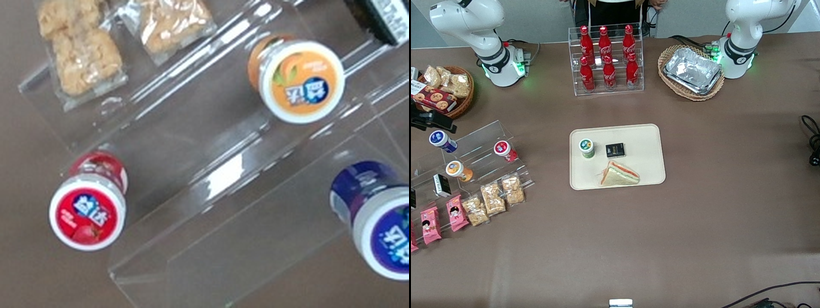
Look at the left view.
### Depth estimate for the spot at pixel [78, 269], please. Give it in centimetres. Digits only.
60.7

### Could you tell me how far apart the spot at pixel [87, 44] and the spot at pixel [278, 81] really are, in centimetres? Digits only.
18.7

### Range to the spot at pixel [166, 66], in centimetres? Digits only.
55.2

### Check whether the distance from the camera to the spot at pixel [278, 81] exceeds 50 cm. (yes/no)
no

